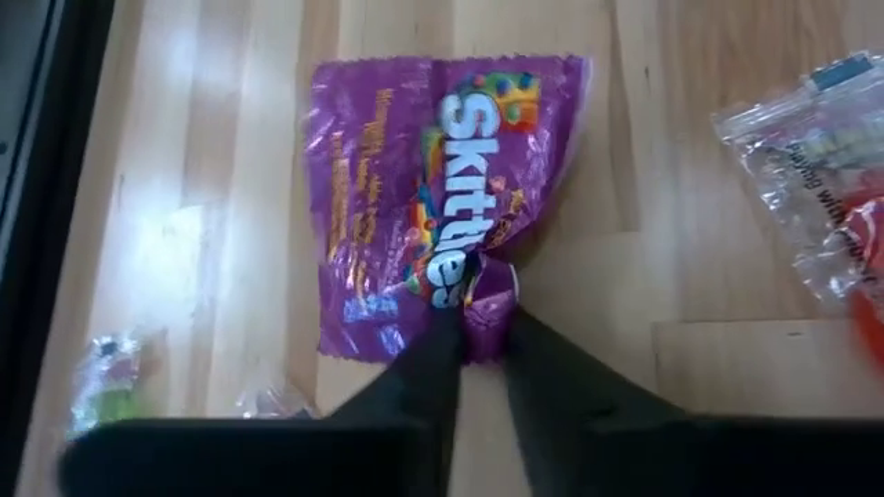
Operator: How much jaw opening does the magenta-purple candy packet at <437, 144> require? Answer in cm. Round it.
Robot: 6 centimetres.
